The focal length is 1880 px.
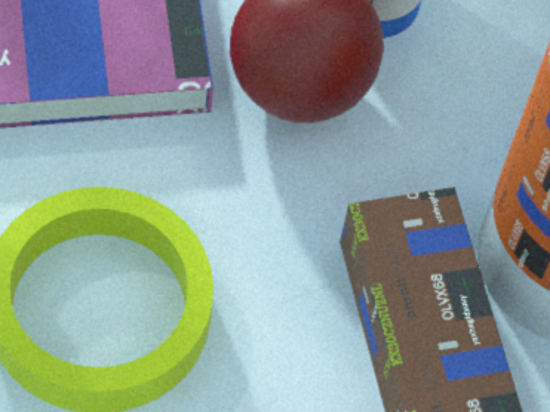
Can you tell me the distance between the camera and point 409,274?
80.0 centimetres

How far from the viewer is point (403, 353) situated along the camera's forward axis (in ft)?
2.56

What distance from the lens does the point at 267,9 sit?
829 mm

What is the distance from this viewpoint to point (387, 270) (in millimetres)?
801

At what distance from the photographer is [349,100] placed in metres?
0.84

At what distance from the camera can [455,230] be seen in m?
0.81

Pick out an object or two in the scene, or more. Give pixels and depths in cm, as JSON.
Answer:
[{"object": "ball", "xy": [306, 45], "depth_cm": 82.1}]

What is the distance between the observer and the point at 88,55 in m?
0.86

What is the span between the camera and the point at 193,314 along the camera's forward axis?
79.7 centimetres
